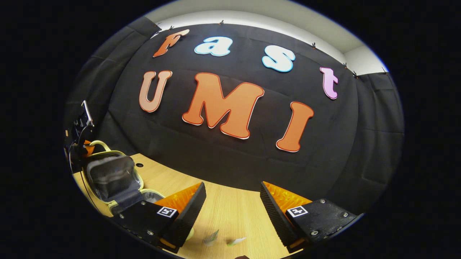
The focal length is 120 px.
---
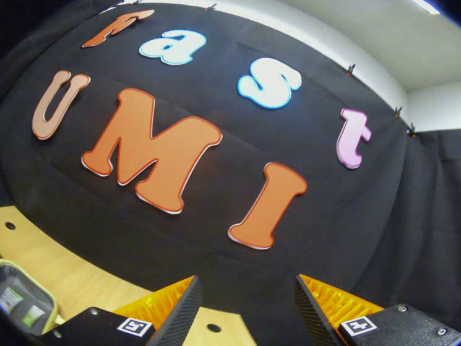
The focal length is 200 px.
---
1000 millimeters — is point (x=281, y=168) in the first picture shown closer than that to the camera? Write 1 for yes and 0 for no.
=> 1
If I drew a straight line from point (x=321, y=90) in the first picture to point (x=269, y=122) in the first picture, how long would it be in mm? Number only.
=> 436
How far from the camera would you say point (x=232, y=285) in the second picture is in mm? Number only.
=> 561
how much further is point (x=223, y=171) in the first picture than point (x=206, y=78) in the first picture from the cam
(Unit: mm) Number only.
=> 81
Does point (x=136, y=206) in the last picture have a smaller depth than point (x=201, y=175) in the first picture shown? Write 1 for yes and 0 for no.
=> 1
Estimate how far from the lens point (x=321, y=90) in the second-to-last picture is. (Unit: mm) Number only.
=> 513
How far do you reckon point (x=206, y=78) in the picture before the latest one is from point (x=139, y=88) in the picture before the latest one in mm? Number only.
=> 509
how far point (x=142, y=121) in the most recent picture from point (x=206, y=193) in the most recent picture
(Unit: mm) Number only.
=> 309
